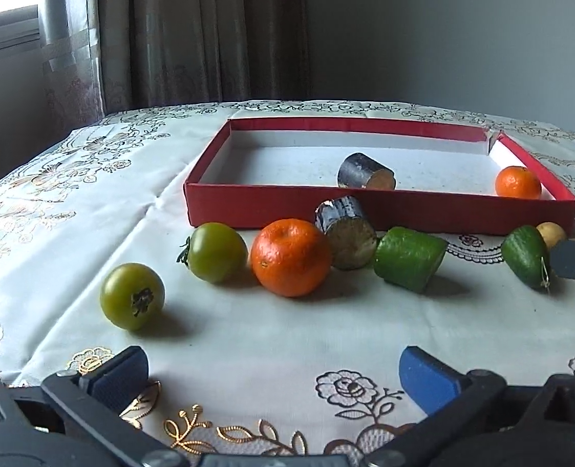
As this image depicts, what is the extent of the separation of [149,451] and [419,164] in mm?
382

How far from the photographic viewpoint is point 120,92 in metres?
0.721

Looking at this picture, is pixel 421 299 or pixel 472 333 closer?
pixel 472 333

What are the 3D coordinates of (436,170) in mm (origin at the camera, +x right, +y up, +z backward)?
(154, 66, -371)

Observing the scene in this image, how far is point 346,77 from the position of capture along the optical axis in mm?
1289

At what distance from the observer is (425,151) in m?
0.415

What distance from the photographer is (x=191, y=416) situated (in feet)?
0.458

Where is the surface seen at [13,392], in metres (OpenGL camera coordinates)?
(-0.073, -0.041, -0.076)

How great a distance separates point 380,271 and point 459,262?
6.6 cm

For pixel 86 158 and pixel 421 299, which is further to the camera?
pixel 86 158

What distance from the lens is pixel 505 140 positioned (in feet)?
1.271

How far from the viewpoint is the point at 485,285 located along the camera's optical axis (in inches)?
8.38

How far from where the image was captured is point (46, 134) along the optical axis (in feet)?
2.446

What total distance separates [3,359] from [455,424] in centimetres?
21.2

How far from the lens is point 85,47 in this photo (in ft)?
2.113

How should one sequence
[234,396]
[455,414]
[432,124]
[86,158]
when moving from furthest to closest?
[86,158] > [432,124] > [234,396] > [455,414]

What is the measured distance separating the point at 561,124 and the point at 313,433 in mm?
1259
